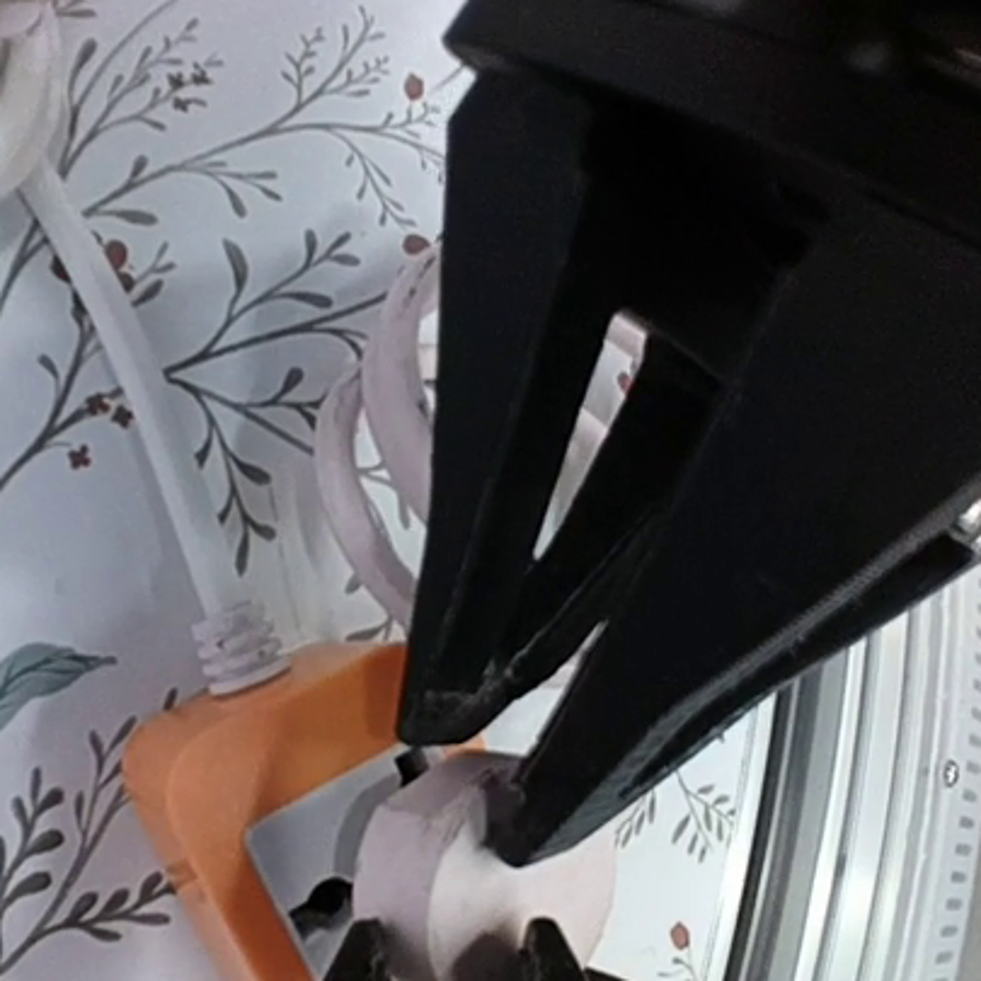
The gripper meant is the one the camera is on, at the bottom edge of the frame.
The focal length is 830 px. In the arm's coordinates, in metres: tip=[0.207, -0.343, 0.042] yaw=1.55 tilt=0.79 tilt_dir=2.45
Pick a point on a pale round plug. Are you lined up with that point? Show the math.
Pale round plug: at (471, 890)
Spot straight below the gripper: (461, 944)
Offset right in the image ≈ -0.002 m
Offset up in the image ≈ 0.009 m
Image right, in the arm's axes = (cos(yaw), sin(yaw)) = (cos(1.55), sin(1.55)) = (0.021, 1.000)
Image up, in the arm's axes = (-sin(yaw), cos(yaw)) = (-1.000, 0.021)
Move = offset right × image right + offset up × image up = -0.002 × (0.021, 1.000) + 0.009 × (-1.000, 0.021) = (-0.009, -0.002) m
New position = tip + move = (0.207, -0.343) + (-0.009, -0.002) = (0.198, -0.345) m
Length of the move = √((-0.009)² + (-0.002)²) = 0.009 m
Lined up (within 0.02 m)? 0.009 < 0.02, so yes
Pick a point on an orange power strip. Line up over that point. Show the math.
Orange power strip: at (207, 802)
Spot straight below the gripper: (461, 944)
Offset right in the image ≈ -0.026 m
Offset up in the image ≈ 0.016 m
Image right, in the arm's axes = (cos(yaw), sin(yaw)) = (cos(1.55), sin(1.55)) = (0.021, 1.000)
Image up, in the arm's axes = (-sin(yaw), cos(yaw)) = (-1.000, 0.021)
Move = offset right × image right + offset up × image up = -0.026 × (0.021, 1.000) + 0.016 × (-1.000, 0.021) = (-0.017, -0.026) m
New position = tip + move = (0.207, -0.343) + (-0.017, -0.026) = (0.190, -0.369) m
Length of the move = √((-0.017)² + (-0.026)²) = 0.031 m
Lined up already (within 0.02 m)? 0.031 ≥ 0.02, so no
